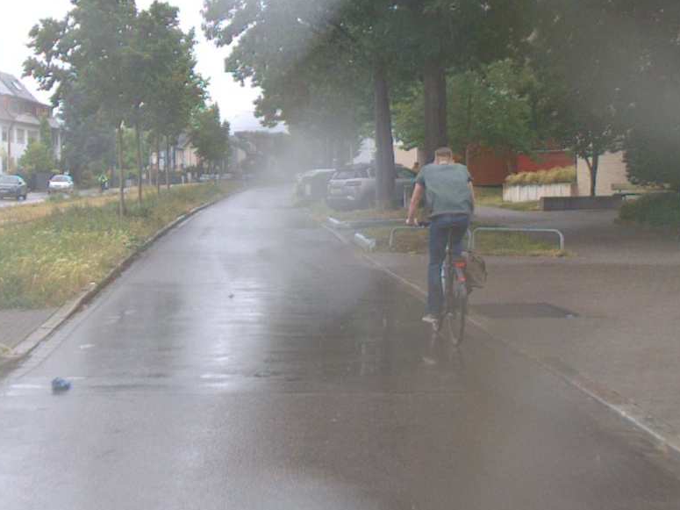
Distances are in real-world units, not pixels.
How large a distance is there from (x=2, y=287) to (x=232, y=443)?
8.96m

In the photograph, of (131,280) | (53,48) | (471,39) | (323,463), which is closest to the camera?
(323,463)

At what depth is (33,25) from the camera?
1372 inches

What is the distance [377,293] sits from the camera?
12234 mm

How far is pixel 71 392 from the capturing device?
393 inches

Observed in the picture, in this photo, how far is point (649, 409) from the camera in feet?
29.9

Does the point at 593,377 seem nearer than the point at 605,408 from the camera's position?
No

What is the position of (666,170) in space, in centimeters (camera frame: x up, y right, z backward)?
(173, 700, -3078)

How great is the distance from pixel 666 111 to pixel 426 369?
65.6 feet

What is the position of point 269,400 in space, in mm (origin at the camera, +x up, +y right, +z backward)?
(-918, -472, -9481)

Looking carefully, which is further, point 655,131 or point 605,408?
point 655,131

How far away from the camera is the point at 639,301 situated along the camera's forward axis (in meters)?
16.1

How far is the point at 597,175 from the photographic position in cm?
5191

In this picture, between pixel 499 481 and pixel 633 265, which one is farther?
pixel 633 265

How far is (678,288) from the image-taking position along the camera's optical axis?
18.1 metres

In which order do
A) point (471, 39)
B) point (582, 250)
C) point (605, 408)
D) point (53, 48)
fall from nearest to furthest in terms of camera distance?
point (605, 408)
point (582, 250)
point (471, 39)
point (53, 48)

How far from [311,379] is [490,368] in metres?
2.28

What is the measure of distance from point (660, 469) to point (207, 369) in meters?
4.44

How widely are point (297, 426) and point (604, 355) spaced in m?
3.87

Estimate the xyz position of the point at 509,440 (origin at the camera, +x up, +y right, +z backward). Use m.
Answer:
(-1.48, 1.42, -12.09)

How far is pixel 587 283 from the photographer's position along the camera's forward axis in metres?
19.2

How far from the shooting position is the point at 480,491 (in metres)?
12.2

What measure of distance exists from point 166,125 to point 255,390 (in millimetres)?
40602
